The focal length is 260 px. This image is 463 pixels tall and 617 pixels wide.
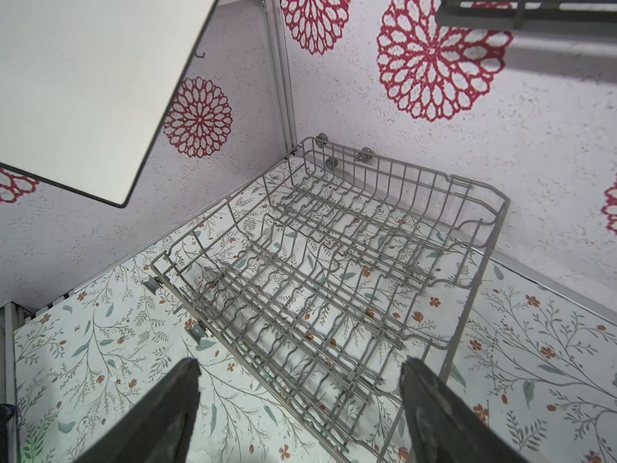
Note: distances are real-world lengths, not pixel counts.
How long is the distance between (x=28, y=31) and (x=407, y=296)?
506 mm

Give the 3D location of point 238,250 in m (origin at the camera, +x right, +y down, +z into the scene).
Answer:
(-0.147, 0.036, 0.543)

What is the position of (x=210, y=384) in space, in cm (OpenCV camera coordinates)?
(-14.4, 21.0, 38.2)

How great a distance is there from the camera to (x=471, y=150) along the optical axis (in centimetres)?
45.4

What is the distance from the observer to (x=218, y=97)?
0.61 m

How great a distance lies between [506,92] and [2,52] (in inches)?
21.29

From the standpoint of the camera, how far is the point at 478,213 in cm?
48.9

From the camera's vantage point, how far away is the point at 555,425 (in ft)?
1.05

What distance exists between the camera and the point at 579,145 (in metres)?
0.35

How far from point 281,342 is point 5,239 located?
1.775 ft

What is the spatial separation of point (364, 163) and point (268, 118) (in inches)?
12.59

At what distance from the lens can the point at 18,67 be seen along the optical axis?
17.1 cm

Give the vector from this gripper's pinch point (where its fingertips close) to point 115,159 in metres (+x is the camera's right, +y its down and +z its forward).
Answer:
(-0.161, -0.106, 0.120)

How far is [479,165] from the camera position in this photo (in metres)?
0.46

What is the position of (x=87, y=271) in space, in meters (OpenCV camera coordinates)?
(-0.512, 0.086, 0.586)

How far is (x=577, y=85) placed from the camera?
12.78 inches

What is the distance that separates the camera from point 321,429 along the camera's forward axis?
1.072 feet

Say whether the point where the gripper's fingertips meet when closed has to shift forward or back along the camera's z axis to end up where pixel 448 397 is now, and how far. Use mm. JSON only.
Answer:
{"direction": "back", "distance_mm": 22}

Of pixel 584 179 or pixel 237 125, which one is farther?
pixel 237 125

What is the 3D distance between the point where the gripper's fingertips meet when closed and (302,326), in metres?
0.33

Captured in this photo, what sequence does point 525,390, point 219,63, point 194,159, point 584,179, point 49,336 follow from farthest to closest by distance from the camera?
point 194,159, point 219,63, point 49,336, point 584,179, point 525,390

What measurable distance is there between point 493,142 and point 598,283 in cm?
26.4

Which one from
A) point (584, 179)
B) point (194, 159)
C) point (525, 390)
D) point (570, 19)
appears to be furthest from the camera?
point (194, 159)

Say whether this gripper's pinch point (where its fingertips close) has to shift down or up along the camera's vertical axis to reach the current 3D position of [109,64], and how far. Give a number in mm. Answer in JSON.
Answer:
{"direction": "up", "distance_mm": 172}

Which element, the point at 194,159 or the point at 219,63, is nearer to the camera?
the point at 219,63

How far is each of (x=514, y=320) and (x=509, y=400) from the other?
4.43 inches
